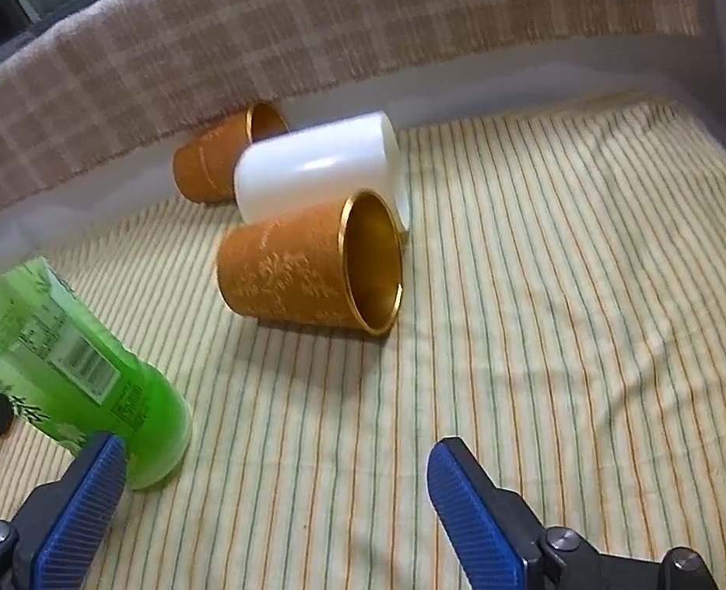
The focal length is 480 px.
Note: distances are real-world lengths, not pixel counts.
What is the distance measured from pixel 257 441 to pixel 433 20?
31.0cm

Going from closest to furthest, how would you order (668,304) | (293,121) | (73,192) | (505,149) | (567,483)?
(567,483), (668,304), (505,149), (293,121), (73,192)

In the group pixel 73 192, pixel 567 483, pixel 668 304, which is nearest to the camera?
pixel 567 483

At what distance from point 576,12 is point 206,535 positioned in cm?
43.0

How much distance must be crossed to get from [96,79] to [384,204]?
0.268 metres

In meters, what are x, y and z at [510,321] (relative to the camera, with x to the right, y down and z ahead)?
(0.078, 0.014, 0.243)

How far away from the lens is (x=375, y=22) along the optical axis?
0.314 m

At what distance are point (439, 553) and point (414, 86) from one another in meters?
0.324

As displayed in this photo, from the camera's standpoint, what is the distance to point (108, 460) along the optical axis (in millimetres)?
94

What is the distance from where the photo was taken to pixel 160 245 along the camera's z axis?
371 millimetres

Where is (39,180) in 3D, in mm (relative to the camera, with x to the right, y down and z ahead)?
(-310, -117, 379)

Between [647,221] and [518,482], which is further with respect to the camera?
[647,221]

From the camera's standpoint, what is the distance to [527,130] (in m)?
0.341

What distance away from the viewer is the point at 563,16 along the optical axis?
0.308 metres

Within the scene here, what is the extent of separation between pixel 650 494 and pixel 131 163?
1.479 ft

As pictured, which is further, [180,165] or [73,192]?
[73,192]

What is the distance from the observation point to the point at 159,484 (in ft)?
0.732

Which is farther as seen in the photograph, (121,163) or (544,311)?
(121,163)

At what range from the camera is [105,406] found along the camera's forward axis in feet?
0.603

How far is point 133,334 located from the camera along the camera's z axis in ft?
1.005

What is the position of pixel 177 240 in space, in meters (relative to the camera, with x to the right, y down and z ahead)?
(-0.150, -0.045, 0.368)

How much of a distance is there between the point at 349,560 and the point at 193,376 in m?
0.147

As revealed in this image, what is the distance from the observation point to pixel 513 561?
0.233 ft
